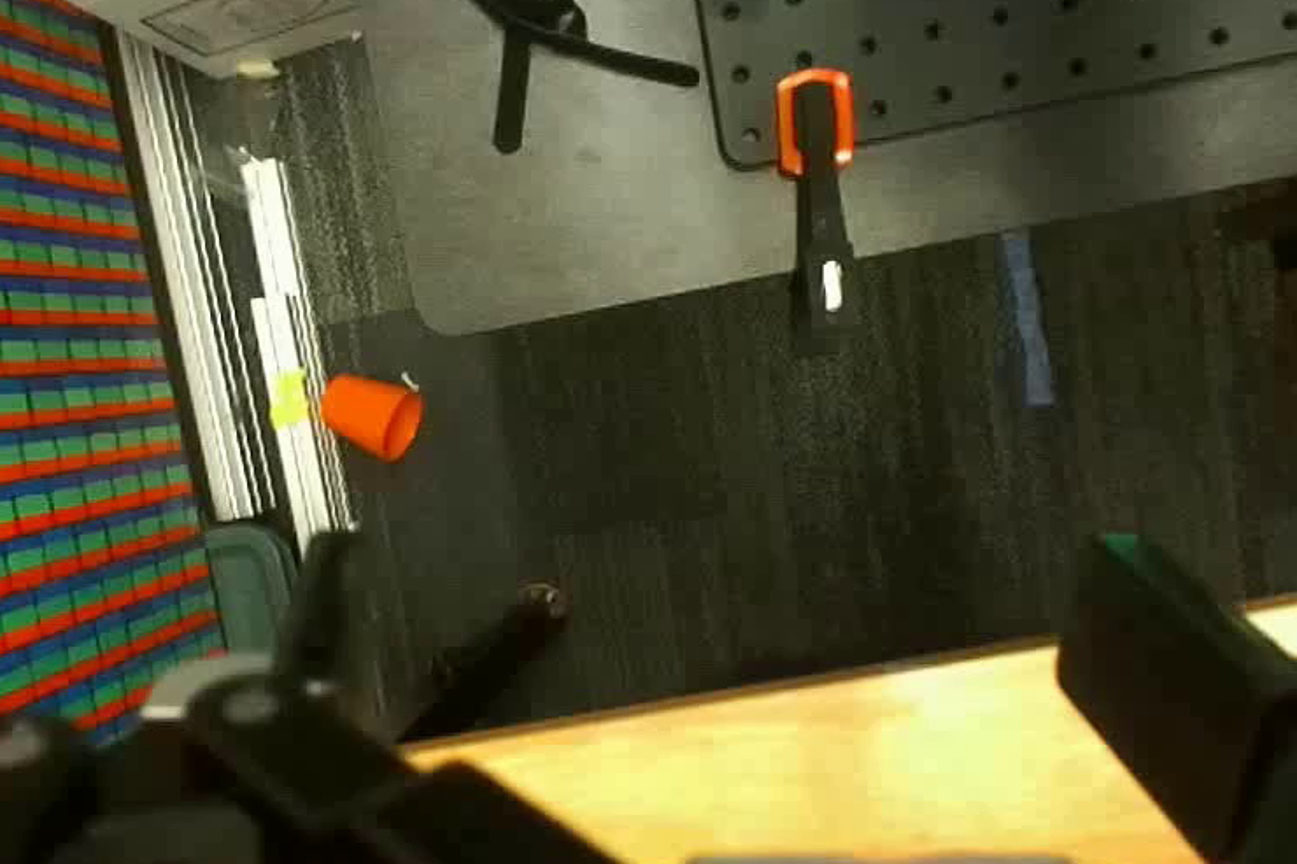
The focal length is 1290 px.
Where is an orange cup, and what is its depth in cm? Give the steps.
Pixel: (372, 419)
Edge pixels: (327, 389), (416, 434)
Apparent span = sqrt((416 - 327)^2 + (434 - 389)^2) = 100 px
Physical span ≈ 10.9 cm
Distance = focal length * physical span / apparent span = 1290 * 10.9 / 100 = 140.6 cm
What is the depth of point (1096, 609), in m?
0.154
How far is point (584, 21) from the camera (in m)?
0.556
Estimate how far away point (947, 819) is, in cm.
56.6
